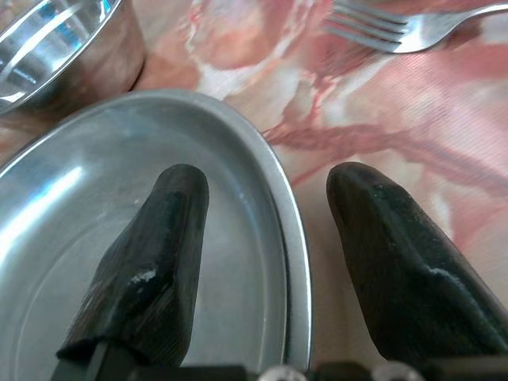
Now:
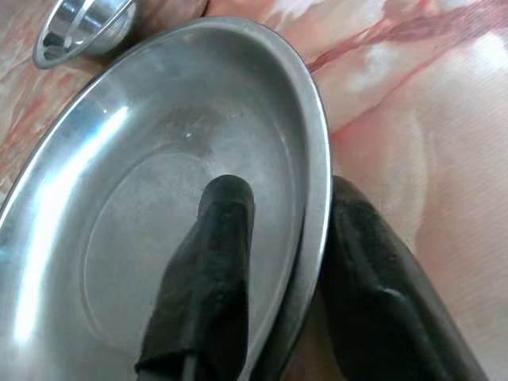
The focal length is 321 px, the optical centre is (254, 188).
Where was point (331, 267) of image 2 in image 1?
on the gripper
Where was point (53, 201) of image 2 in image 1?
out of view
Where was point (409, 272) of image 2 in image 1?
on the gripper
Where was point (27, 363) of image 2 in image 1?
out of view
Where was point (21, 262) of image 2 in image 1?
out of view
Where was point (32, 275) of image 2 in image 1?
out of view
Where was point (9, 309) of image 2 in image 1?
out of view
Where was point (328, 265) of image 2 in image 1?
on the gripper
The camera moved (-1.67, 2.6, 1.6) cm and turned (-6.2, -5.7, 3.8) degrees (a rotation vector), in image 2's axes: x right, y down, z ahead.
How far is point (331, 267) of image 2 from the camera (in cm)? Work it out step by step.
In image 1: it moves with the camera, so can't triangulate
Estimated depth ≈ 7.2 cm
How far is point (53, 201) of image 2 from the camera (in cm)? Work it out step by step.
In image 1: out of view, so can't triangulate
Estimated depth ≈ 18.2 cm
